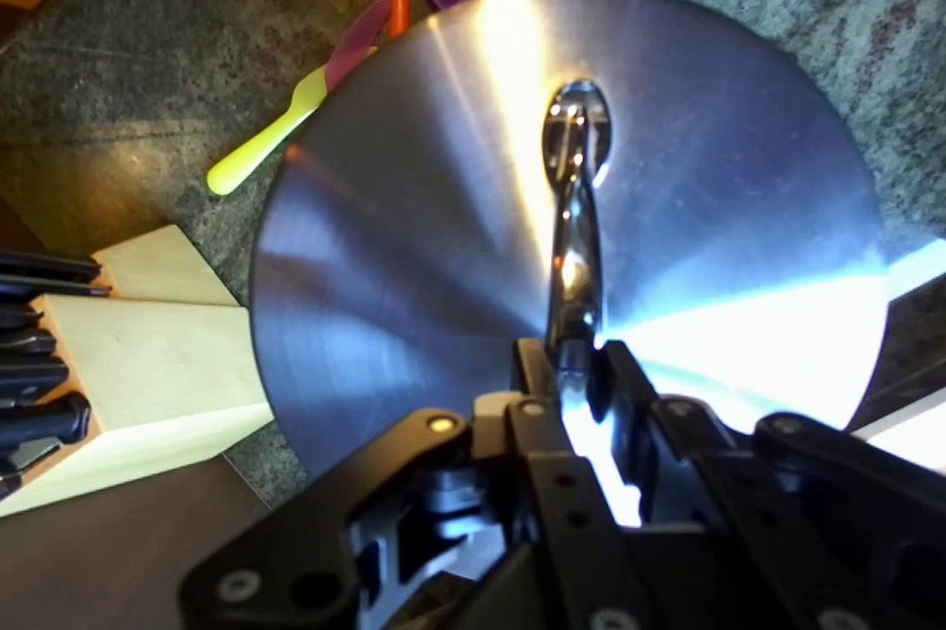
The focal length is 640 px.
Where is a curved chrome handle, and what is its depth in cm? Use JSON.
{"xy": [575, 128], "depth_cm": 16.6}
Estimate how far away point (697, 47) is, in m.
0.16
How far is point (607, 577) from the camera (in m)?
0.08
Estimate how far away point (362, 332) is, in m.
0.19
